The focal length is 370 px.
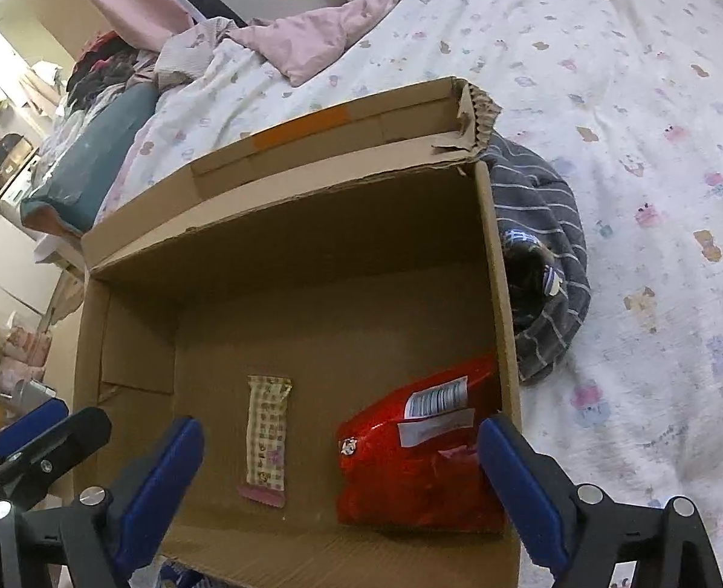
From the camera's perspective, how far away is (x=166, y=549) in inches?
5.98

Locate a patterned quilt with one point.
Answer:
(688,156)

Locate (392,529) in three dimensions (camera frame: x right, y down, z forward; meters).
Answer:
(0.022, 0.147, 0.200)

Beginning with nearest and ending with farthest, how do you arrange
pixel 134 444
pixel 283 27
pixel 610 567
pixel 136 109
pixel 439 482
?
pixel 610 567
pixel 439 482
pixel 134 444
pixel 136 109
pixel 283 27

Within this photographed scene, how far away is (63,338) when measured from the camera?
162.0 cm

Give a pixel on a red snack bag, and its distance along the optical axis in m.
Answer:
(416, 471), 0.176 m

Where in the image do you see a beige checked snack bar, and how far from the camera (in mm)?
(268, 435), 241 mm

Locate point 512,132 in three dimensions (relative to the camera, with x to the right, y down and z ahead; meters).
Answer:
(0.148, -0.158, 0.318)

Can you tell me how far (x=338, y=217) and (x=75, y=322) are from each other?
214.7 cm

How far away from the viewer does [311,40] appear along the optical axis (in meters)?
0.635

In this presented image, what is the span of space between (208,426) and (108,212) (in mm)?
364

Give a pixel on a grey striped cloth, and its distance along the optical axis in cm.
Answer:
(543, 253), 18.6 cm

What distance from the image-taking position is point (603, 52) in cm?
32.3

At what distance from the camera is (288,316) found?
274 millimetres

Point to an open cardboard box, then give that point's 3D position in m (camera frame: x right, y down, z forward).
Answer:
[295,229], at (-0.035, -0.034, 0.195)

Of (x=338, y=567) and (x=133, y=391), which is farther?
(x=133, y=391)

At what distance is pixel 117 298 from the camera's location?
0.255m

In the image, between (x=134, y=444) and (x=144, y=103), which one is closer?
(x=134, y=444)

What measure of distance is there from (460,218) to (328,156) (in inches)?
7.62

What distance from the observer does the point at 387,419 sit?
17.7cm

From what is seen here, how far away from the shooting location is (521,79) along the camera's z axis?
35.4 cm

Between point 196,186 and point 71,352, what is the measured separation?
178.3cm
